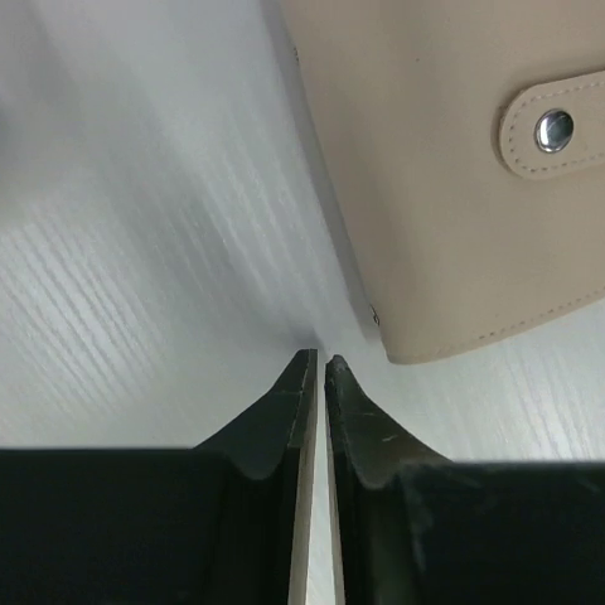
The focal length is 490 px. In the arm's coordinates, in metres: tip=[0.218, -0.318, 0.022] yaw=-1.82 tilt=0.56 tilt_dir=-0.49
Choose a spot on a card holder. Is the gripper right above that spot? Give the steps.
Card holder: pixel (480, 125)
Where the gripper would land: (315, 356)
Gap right in the picture ≈ 0.037 m
Gap up in the picture ≈ 0.068 m
Picture right, in the arm's axes = (cos(yaw), sin(yaw)) = (cos(-1.82), sin(-1.82)) = (-0.247, -0.969)
Picture up, in the arm's axes = (-sin(yaw), cos(yaw)) = (0.969, -0.247)
Move = gap right × picture right + gap up × picture up = 0.037 × (-0.247, -0.969) + 0.068 × (0.969, -0.247) = (0.057, -0.053) m
Goal = tip + move = (0.218, -0.318) + (0.057, -0.053) = (0.275, -0.371) m
Length of the move = √(0.057² + (-0.053)²) = 0.078 m
Lined up (within 0.02 m)? 0.078 ≥ 0.02, so no
